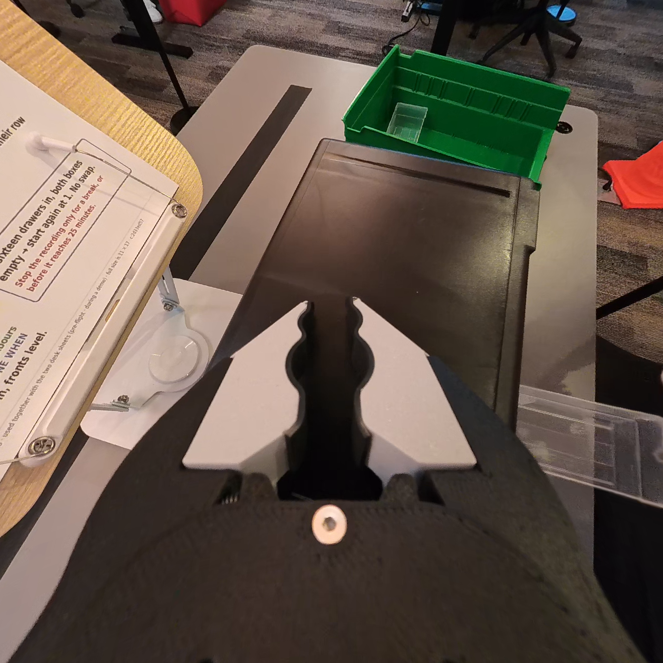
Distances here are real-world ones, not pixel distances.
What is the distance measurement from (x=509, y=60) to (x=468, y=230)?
254.1cm

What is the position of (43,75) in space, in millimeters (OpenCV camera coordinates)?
(-206, -184, 199)

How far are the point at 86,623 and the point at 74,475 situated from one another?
0.404 m

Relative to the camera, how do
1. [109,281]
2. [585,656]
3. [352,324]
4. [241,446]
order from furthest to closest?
[109,281] > [352,324] > [241,446] > [585,656]

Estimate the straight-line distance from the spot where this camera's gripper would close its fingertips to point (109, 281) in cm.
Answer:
17.8

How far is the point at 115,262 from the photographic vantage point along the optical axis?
213mm

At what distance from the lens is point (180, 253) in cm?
43.4

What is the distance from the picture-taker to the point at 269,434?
0.225 feet

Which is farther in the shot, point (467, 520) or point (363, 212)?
point (363, 212)

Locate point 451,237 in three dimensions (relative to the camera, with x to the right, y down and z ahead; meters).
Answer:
(0.076, -0.059, 0.175)

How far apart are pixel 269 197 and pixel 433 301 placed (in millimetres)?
415

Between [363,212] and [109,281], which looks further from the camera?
[109,281]

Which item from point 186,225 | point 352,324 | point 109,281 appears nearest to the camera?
point 352,324

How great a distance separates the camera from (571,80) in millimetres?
1724

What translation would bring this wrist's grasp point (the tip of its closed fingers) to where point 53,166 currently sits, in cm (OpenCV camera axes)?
(-19.7, -10.2, 4.5)

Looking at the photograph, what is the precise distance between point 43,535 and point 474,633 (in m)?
0.456

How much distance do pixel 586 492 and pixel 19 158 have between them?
0.590 meters

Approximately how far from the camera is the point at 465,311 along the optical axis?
0.511 ft

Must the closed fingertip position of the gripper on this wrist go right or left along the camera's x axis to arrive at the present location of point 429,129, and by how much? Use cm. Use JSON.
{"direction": "right", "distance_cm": 18.6}

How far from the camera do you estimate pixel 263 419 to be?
0.073 meters

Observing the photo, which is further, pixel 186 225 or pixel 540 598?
pixel 186 225

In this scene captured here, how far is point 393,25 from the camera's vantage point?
77.38 inches

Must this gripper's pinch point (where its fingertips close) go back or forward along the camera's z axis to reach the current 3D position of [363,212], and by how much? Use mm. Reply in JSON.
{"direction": "forward", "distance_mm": 32}

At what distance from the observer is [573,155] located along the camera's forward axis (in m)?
0.508

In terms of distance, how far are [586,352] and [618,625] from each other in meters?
0.444

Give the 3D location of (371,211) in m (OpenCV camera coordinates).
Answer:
(0.027, -0.079, 0.184)

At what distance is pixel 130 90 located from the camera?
1677mm
